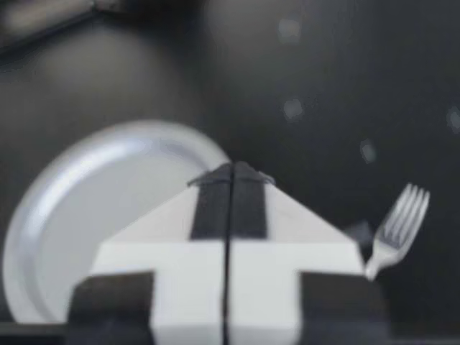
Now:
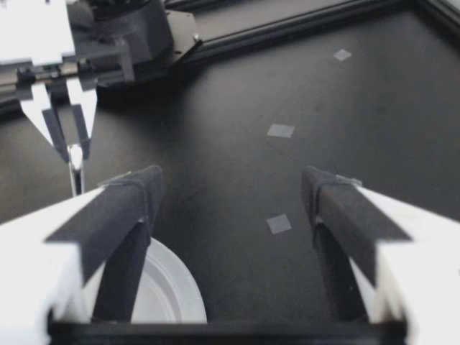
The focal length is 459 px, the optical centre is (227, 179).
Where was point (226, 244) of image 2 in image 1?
[248, 121]
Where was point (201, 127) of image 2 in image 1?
[213, 18]
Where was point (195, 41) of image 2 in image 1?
out of view
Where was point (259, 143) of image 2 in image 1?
[267, 27]
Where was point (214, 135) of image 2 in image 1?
[226, 25]
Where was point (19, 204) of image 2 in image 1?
[64, 109]
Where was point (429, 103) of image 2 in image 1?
out of view
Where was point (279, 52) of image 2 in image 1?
out of view
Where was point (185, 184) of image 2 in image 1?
[205, 74]
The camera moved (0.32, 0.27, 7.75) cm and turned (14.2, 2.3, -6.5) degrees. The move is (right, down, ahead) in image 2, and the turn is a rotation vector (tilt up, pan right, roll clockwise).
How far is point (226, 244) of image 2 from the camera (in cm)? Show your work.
In image 1: (248, 121)
Lens distortion: small
Without the rotation = (248, 121) rotated by (-14.2, -2.3, 6.5) degrees = (229, 237)
Parallax in y = 237 − 244 = -7 px, too small to triangulate
Estimated depth ≈ 42.6 cm
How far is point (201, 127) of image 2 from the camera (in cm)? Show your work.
In image 1: (213, 18)
Lens distortion: small
Without the rotation = (213, 18) rotated by (-14.2, -2.3, 6.5) degrees = (207, 136)
Parallax in y = 136 − 127 = 9 px, too small to triangulate
Estimated depth ≈ 56.6 cm
